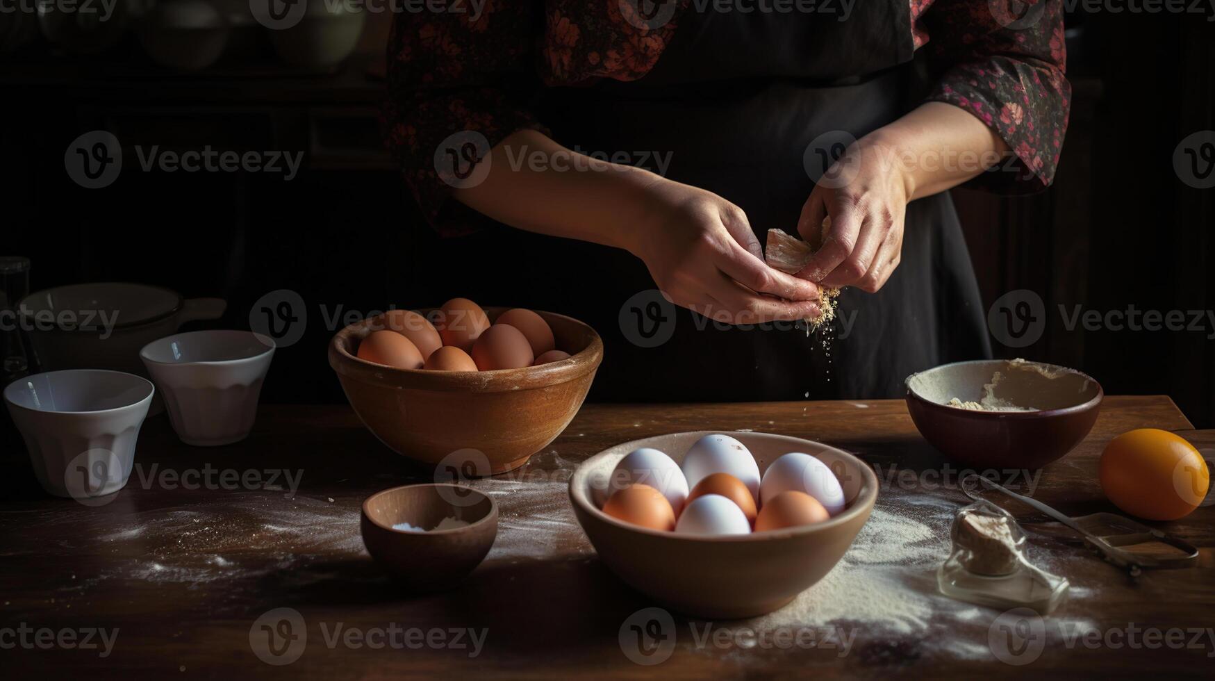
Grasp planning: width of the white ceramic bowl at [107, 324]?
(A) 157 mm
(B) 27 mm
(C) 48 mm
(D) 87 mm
A
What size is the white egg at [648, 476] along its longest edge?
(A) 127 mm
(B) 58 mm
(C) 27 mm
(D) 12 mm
B
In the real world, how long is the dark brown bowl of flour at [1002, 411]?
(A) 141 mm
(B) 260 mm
A
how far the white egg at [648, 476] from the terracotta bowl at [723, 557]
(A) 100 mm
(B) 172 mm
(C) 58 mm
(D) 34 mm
A
